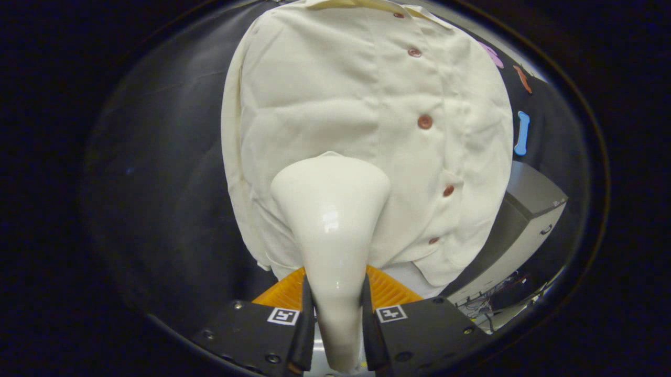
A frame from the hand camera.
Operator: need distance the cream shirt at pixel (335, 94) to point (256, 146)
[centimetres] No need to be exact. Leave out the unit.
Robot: 9
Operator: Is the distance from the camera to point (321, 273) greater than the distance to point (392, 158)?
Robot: Nope
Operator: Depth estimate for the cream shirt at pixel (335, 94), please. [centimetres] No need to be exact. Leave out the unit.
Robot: 12
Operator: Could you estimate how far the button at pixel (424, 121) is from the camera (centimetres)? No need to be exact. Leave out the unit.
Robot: 13
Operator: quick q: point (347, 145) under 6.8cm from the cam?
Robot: Nope
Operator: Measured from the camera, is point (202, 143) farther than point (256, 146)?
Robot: Yep
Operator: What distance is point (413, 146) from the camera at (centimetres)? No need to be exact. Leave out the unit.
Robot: 14
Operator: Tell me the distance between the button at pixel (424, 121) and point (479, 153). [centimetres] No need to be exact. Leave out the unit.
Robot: 8
